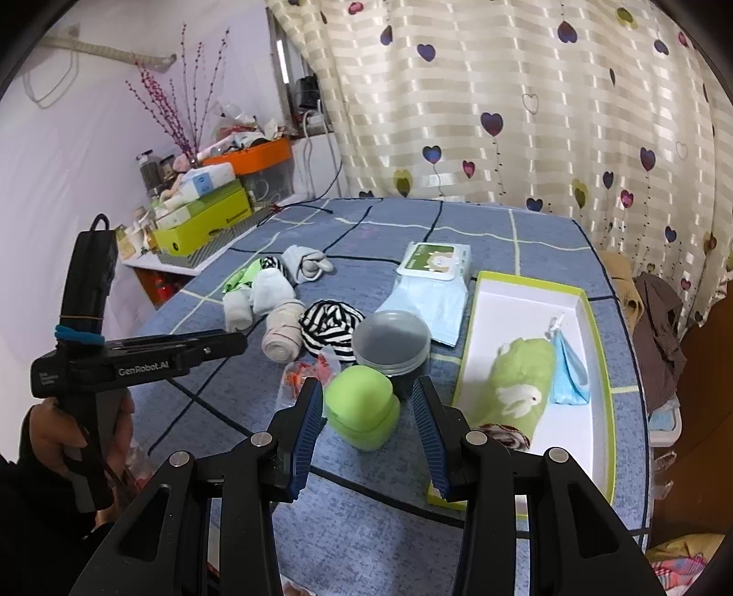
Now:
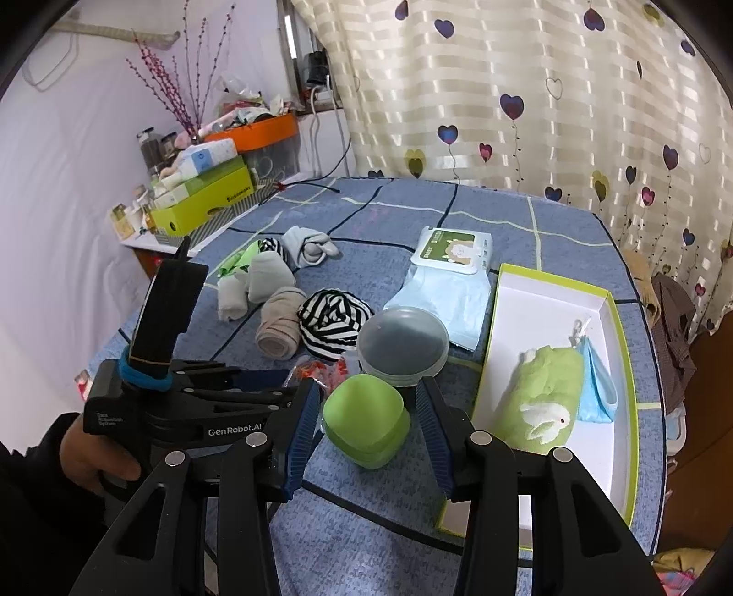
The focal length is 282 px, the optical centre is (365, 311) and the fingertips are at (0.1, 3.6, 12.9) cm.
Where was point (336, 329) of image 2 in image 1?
[334, 334]
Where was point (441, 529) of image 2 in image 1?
[433, 502]
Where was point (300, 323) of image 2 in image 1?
[301, 329]
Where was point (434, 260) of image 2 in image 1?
[417, 270]
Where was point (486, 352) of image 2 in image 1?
[465, 347]
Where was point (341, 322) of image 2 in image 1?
[338, 328]
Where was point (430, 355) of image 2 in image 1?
[415, 349]
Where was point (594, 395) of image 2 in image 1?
[567, 379]
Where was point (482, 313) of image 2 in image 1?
[460, 313]
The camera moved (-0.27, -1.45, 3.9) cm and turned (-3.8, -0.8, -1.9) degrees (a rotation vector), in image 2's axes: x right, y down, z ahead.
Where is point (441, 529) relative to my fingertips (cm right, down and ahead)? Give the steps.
In image 1: (433, 502)
Lens distortion: too large to triangulate
Estimated depth ≈ 13.9 cm
Right of the camera ≈ 5.0 cm
Down from the camera ≈ 14.3 cm
Offset = (right, down, depth) - fingertips = (5.0, 14.3, 13.9) - (0.1, 3.6, 12.9) = (4.9, 10.7, 1.0) cm
Between the fingers? no
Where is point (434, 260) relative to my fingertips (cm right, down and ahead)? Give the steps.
In image 1: (417, 270)
Lens distortion: too large to triangulate
Estimated depth ≈ 25.3 cm
Right of the camera ≈ 6.4 cm
Down from the camera ≈ -4.8 cm
Offset = (right, down, depth) - fingertips = (6.4, -4.8, 25.3) - (0.1, 3.6, 12.9) = (6.3, -8.4, 12.4) cm
Between the fingers? no
